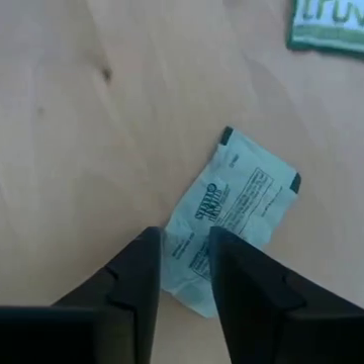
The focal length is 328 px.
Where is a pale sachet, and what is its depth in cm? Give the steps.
Position in the image: (183, 266)
Edge pixels: (174, 298), (268, 152)
Apparent size = √((268 - 174)² + (298 - 152)²) = 174 px
Actual size ≈ 6.1 cm
Depth = focal length · actual size / apparent size = 328 · 6.1 / 174 = 11.5 cm
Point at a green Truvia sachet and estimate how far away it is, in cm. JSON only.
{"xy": [352, 26], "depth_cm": 12.3}
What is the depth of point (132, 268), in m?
0.074
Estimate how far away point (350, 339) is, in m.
0.039
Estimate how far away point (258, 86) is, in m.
0.119
